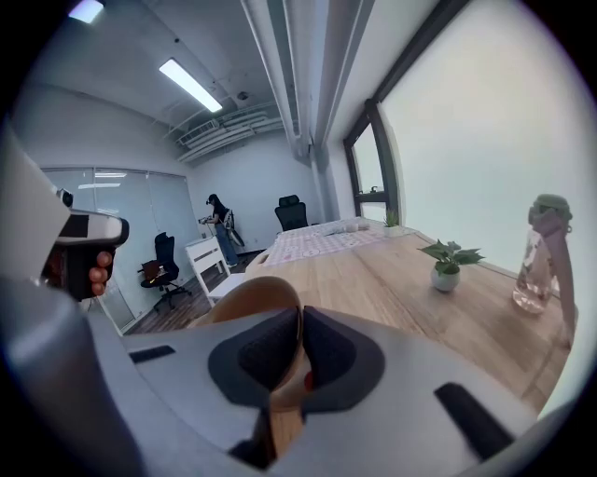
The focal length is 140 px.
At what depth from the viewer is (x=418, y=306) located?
0.637ft

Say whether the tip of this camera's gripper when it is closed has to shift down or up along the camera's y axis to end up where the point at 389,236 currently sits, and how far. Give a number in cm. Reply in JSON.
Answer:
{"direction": "up", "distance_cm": 5.9}

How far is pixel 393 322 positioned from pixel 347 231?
646 mm

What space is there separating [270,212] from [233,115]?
2.318 metres

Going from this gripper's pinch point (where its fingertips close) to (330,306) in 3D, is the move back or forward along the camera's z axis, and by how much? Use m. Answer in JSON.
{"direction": "forward", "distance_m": 0.159}

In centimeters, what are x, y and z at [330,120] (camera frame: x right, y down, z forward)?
(34.1, -139.4, 137.6)

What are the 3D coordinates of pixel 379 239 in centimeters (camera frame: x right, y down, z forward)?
(33.3, 1.0, 56.4)

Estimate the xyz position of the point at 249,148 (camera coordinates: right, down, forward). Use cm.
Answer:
(-122.2, -207.8, 285.4)

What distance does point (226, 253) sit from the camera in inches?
115.04

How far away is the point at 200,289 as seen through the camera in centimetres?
207.7

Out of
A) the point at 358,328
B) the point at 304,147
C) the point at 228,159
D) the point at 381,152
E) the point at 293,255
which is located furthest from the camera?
the point at 228,159

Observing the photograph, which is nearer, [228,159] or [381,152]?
[381,152]

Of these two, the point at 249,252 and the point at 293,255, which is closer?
the point at 293,255

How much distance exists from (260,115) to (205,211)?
2.634 meters

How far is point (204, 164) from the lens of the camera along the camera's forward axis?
2966 millimetres

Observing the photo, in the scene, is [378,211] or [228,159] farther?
[228,159]

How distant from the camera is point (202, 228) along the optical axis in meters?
3.193

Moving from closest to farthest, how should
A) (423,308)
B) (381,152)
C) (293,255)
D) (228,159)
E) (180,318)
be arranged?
(423,308) → (293,255) → (381,152) → (180,318) → (228,159)

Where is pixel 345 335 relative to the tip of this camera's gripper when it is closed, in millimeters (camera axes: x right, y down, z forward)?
(30, -1, -43)

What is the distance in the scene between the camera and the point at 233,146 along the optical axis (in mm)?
2856

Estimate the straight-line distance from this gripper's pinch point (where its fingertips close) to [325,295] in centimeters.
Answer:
22.2

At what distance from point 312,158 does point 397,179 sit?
1.941 metres

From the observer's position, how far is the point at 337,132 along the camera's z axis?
1551mm

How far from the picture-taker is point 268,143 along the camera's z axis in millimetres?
2816

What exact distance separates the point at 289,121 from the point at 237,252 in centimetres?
311.3

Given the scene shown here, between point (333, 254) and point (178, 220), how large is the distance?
3.561 meters

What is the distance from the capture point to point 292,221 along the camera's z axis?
2369 millimetres
